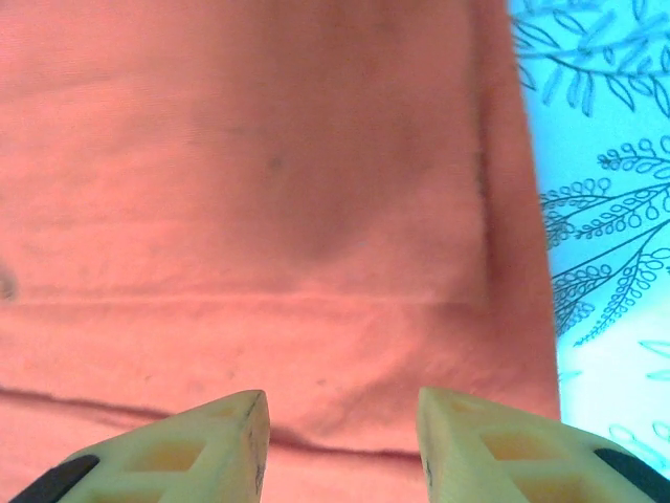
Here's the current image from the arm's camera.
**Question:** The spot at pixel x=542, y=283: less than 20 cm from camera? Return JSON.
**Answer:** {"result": true}

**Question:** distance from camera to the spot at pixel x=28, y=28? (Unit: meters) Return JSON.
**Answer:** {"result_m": 0.118}

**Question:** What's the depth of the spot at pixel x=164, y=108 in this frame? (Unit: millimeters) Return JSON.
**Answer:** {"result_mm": 112}

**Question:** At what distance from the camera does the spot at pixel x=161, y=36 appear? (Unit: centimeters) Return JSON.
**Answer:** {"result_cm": 10.4}

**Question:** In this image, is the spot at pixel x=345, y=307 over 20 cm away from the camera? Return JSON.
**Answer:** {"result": false}

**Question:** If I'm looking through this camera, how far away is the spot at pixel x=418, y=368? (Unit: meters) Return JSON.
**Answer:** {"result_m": 0.116}

